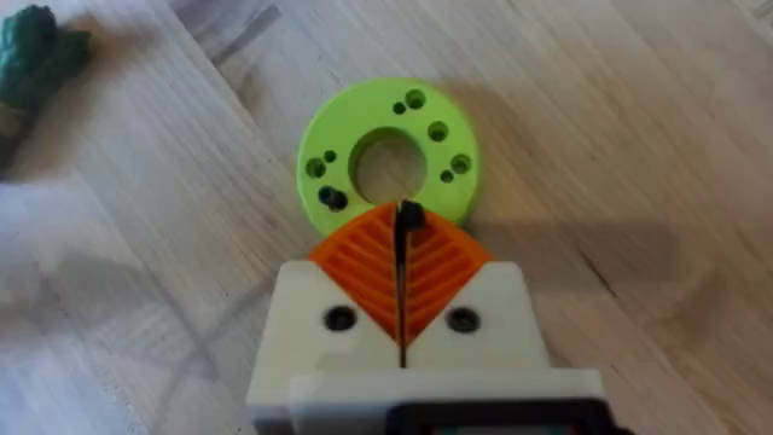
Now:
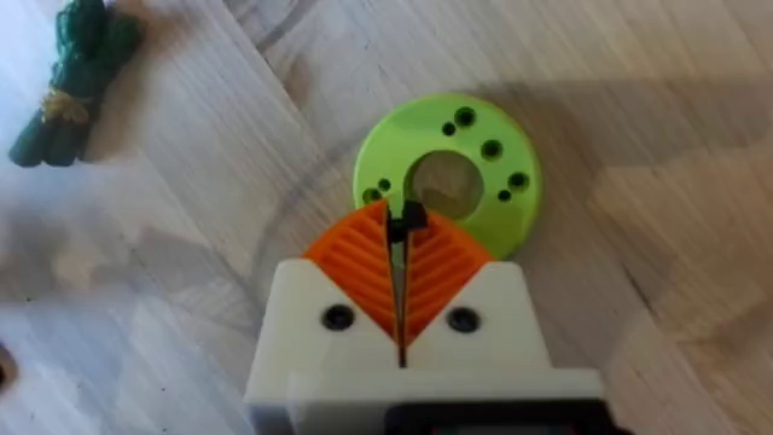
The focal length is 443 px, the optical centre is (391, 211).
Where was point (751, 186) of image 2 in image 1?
[678, 165]
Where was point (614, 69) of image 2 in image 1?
[542, 71]
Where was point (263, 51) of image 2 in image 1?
[218, 65]
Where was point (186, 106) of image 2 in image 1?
[131, 119]
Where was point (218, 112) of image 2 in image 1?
[165, 123]
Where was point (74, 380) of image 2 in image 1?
out of view
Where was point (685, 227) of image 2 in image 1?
[628, 207]
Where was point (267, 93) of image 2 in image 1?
[218, 103]
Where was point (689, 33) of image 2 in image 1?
[599, 40]
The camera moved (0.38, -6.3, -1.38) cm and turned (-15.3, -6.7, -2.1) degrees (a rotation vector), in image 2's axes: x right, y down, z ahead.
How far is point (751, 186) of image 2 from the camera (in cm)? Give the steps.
Match in image 1: (678, 165)
Lens distortion: small
Corrected for the turn = (678, 165) rotated by (15.3, 6.7, 2.1) degrees = (786, 42)
Shift in y = 42 - 186 = -144 px
Pixels from centre = 42 - 211 = -169 px
Depth = (focal length × move down - pixels from centre × move ahead) / shift = (443 × (-6.3) - (-169) × (-1.38)) / (-144) = (-2790.9 - 233.22) / (-144) = -3024.12 / (-144) = 21.0 cm
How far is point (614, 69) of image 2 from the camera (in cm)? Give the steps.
Match in image 1: (542, 71)
Lens distortion: small
Corrected for the turn = (542, 71) rotated by (15.3, 6.7, 2.1) degrees = (637, -79)
Shift in y = -79 - 69 = -148 px
Pixels from centre = -79 - 211 = -290 px
Depth = (focal length × move down - pixels from centre × move ahead) / shift = (443 × (-6.3) - (-290) × (-1.38)) / (-148) = (-2790.9 - 400.2) / (-148) = -3191.1 / (-148) = 21.6 cm
